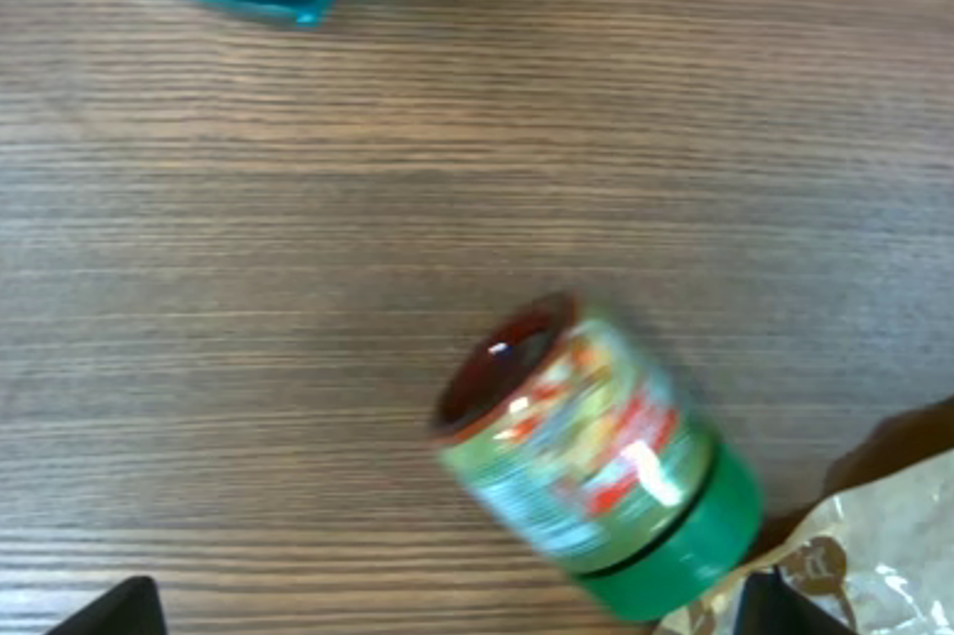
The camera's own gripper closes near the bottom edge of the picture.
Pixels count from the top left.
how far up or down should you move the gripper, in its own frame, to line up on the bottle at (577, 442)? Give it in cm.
4.8cm down

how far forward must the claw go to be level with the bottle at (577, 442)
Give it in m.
around 0.110m

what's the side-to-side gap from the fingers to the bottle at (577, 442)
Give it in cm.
3.4cm right

